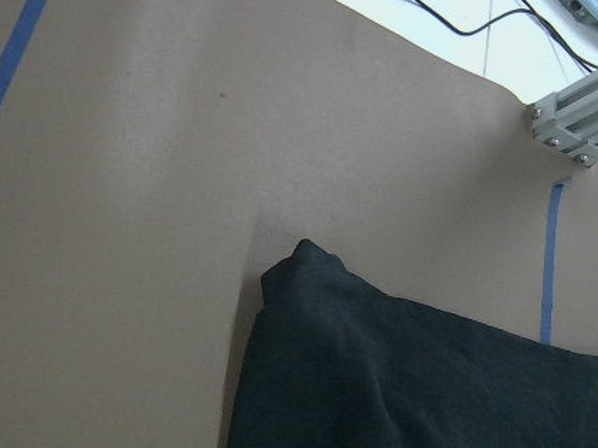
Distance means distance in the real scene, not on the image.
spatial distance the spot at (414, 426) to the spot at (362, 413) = 41 mm.
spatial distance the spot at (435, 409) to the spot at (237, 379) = 134 mm.
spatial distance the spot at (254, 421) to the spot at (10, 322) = 136 mm.
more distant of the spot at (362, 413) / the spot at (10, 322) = The spot at (362, 413).
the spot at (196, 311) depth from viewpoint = 361 mm.
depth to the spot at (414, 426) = 402 mm.
